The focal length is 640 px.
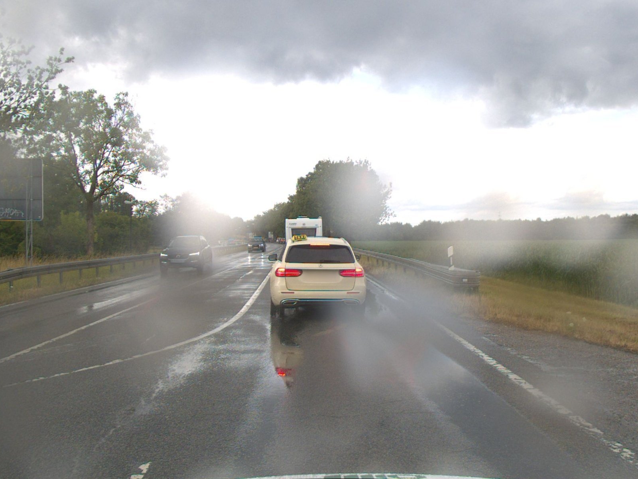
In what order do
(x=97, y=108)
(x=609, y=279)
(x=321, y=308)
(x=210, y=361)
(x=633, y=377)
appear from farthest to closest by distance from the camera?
(x=97, y=108)
(x=609, y=279)
(x=321, y=308)
(x=210, y=361)
(x=633, y=377)

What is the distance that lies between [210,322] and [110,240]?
64943 millimetres

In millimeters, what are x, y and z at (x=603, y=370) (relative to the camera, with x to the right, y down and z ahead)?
(3365, 1473, 7500)

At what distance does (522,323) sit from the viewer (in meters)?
11.1

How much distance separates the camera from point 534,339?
9827 mm

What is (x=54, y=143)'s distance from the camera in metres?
41.5

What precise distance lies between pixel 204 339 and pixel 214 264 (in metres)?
23.7

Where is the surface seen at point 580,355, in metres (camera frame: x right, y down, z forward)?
(3.48, 1.46, 8.46)

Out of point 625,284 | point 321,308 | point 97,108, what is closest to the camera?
point 321,308

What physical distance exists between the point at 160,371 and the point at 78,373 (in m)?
0.92

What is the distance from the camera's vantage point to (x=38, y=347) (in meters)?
9.32

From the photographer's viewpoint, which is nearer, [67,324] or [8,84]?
[67,324]

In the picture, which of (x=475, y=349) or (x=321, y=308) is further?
(x=321, y=308)

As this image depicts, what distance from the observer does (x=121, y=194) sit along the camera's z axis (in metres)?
45.1

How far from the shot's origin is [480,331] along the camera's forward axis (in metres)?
10.5

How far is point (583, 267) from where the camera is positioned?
24179mm

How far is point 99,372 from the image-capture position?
749 centimetres

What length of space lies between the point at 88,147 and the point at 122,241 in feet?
119

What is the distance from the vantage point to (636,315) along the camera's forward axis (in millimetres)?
15781

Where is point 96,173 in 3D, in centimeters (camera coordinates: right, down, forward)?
(-1469, -412, 4301)

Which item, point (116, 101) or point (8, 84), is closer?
point (8, 84)

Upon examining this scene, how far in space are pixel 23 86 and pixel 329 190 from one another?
48005 millimetres

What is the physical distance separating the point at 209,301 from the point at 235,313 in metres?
2.88
